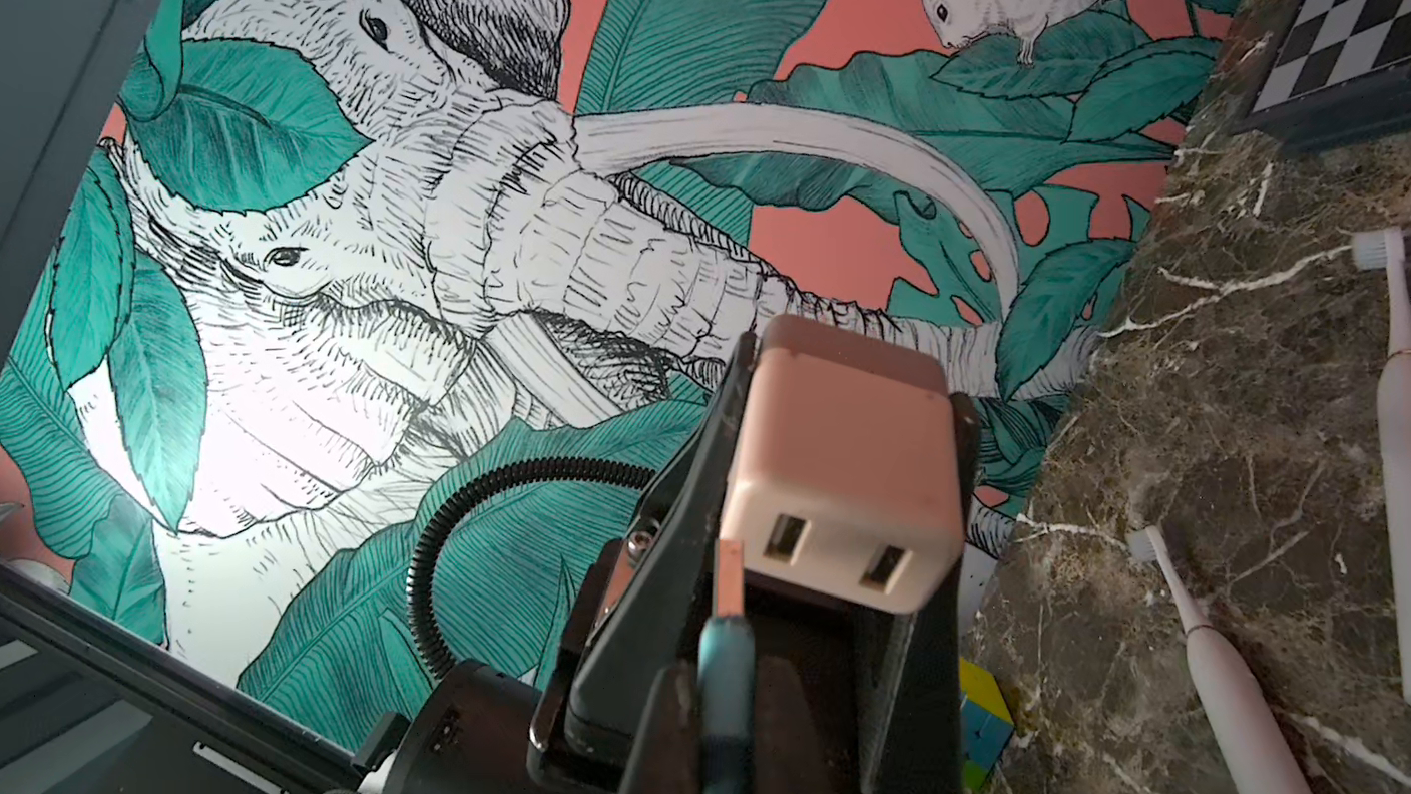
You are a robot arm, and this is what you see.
the table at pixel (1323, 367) vs the pink adapter, which is further away
=> The table
Is the pink adapter's width bigger than 0.74 inches?
=> Yes
